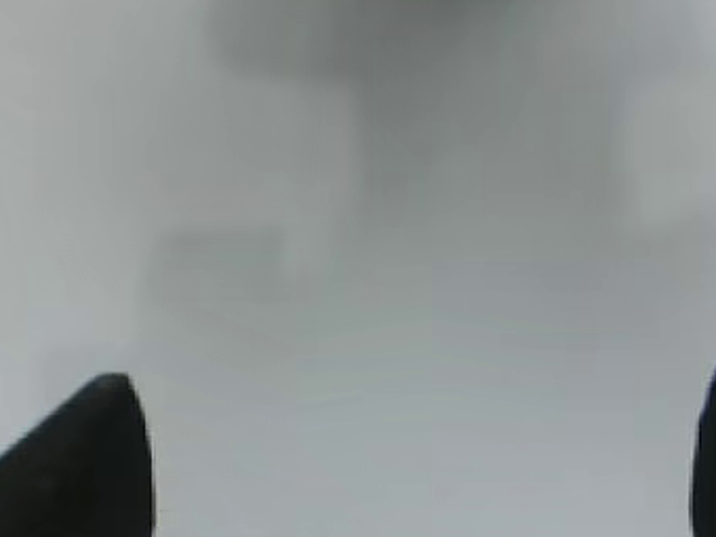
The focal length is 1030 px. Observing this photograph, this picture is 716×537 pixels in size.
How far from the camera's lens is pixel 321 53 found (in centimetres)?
18.6

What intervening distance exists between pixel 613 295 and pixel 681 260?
13 mm

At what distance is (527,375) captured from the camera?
0.574ft

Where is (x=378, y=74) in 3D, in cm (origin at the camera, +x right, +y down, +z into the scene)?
(0.4, -3.5, 18.4)

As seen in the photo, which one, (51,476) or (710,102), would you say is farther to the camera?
(710,102)

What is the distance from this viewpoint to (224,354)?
183mm

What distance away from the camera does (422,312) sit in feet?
0.586

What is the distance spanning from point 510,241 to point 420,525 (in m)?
0.051

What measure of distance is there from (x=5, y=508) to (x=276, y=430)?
9.1 centimetres

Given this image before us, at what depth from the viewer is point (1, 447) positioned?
186mm

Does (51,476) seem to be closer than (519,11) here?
Yes

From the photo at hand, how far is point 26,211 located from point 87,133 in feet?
0.057

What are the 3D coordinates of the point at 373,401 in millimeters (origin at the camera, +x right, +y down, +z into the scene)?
(3, 23, 178)

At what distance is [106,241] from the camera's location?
0.615 ft

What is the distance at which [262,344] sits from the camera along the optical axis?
0.182 m

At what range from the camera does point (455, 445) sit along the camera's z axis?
176 mm

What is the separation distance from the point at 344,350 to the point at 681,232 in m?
0.062

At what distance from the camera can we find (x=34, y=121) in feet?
0.629

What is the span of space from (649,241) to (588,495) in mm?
44

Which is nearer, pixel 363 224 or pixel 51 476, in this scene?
pixel 51 476

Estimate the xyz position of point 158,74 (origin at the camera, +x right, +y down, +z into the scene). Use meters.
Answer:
(-0.036, -0.035, 0.190)
